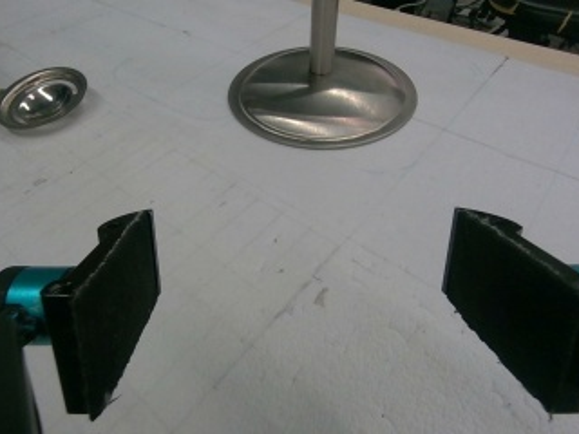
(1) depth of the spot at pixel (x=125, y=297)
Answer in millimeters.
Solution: 79
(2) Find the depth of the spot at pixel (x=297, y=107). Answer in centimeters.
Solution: 29.0
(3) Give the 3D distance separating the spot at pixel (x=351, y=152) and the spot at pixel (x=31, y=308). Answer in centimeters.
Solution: 22.7
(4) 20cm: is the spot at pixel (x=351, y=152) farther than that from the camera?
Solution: Yes.
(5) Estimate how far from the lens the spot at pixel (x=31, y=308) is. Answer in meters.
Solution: 0.066
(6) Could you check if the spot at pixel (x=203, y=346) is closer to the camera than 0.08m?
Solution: No.
